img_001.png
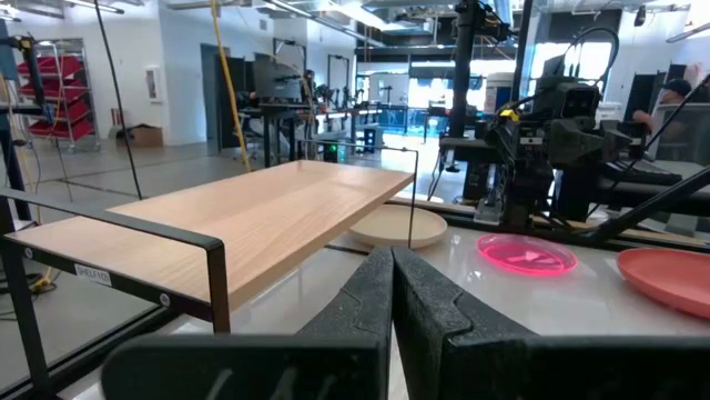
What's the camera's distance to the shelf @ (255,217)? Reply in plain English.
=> About 1.0 ft.
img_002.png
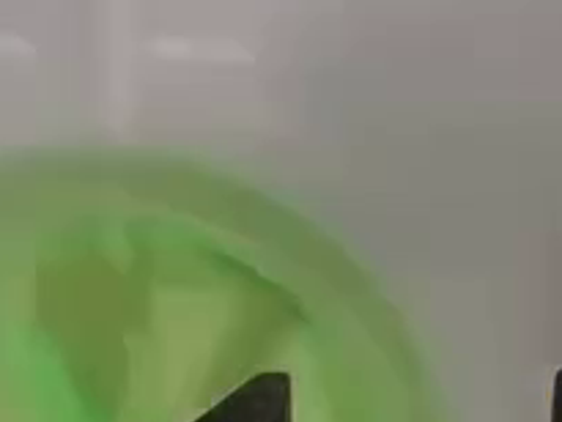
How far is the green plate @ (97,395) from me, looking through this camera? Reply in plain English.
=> Roughly 0.6 ft from the viewpoint.
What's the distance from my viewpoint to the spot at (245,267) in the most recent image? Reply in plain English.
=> 0.6 ft.
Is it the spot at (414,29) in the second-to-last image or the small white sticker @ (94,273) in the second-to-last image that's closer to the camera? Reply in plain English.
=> The nearer one is the small white sticker @ (94,273) in the second-to-last image.
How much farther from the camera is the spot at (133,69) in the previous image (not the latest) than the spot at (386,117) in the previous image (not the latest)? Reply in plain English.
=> My estimate is 2.5 ft.
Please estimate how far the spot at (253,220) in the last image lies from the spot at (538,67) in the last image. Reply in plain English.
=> Around 0.2 ft.
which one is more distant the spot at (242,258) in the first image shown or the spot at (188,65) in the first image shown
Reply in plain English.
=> That's the spot at (188,65) in the first image shown.
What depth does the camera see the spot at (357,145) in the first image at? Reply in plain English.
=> About 15.8 ft.
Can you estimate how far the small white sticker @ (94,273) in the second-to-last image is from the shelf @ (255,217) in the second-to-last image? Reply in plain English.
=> roughly 0.4 ft
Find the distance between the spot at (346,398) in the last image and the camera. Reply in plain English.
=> Around 0.6 ft.
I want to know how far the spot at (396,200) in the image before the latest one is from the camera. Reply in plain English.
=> 2.8 ft.
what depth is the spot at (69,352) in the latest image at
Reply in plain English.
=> That's 0.6 ft.
